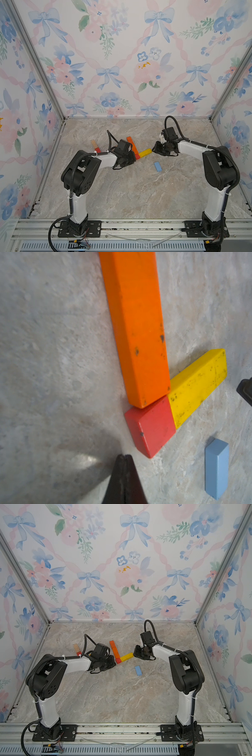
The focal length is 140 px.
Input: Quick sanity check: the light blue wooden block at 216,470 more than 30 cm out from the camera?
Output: No.
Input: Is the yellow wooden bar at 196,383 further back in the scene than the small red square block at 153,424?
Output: Yes.
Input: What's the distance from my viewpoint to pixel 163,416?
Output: 9.7 cm.
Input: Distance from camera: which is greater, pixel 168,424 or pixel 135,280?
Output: Pixel 168,424.
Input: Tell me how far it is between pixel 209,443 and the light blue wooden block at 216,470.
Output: 2.7 cm.
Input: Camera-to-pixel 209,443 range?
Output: 17.5 cm.
